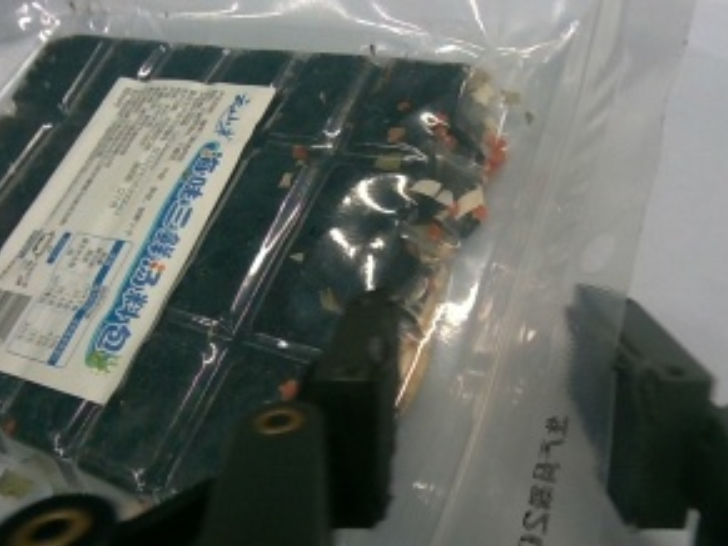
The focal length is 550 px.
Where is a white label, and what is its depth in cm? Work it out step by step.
Location: (58, 314)
Edges: (21, 376), (207, 85)
Span in pixels = √((207 - 21)² + (376 - 85)²) = 345 px
True span ≈ 9.4 cm
Distance from the camera = focal length × true span / span in pixels = 550 × 9.4 / 345 = 15.0 cm
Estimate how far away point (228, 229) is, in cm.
13.7
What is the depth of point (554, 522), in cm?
11.0
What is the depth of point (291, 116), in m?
0.150
